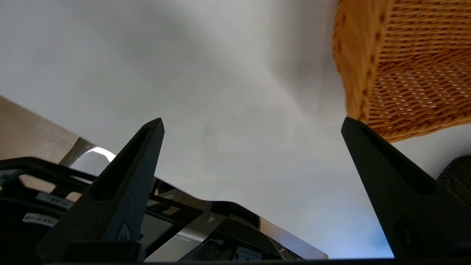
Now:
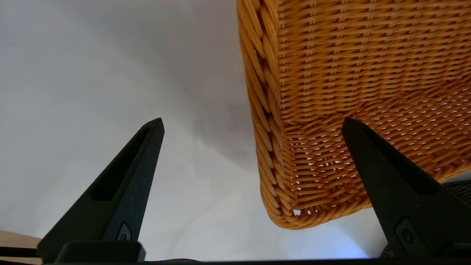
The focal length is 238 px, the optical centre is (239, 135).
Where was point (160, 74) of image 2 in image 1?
[255, 12]
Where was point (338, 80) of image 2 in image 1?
[393, 36]
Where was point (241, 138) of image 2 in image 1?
[304, 84]
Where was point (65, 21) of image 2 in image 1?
out of view
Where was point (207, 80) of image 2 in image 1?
[289, 23]
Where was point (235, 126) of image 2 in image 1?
[302, 71]
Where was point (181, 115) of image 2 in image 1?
[262, 54]
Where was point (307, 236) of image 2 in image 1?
[336, 198]
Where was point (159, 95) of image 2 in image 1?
[250, 32]
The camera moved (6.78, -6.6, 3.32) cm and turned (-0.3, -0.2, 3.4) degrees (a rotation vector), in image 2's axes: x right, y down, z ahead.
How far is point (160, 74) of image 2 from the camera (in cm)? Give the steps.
In image 1: (255, 12)
Lens distortion: small
With the camera's turn undone = (255, 12) rotated by (0.3, 0.2, -3.4) degrees = (248, 10)
Shift in x = 248 - 160 = 88 px
Pixels from centre = 248 - 239 = 9 px
Depth = (focal length * move right - pixels from centre * move ahead) / shift = (238 * 6.78 - 9 * 3.32) / 88 = (1613.64 - 29.88) / 88 = 1583.76 / 88 = 18.0 cm
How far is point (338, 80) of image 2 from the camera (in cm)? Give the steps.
In image 1: (393, 36)
Lens distortion: small
With the camera's turn undone = (393, 36) rotated by (0.3, 0.2, -3.4) degrees = (388, 25)
Shift in y = 25 - 80 = -55 px
Pixels from centre = 25 - 135 = -110 px
Depth = (focal length * move down - pixels from centre * move ahead) / shift = (238 * (-6.6) - (-110) * 3.32) / (-55) = (-1570.8 - (-365.2)) / (-55) = -1205.6 / (-55) = 21.9 cm
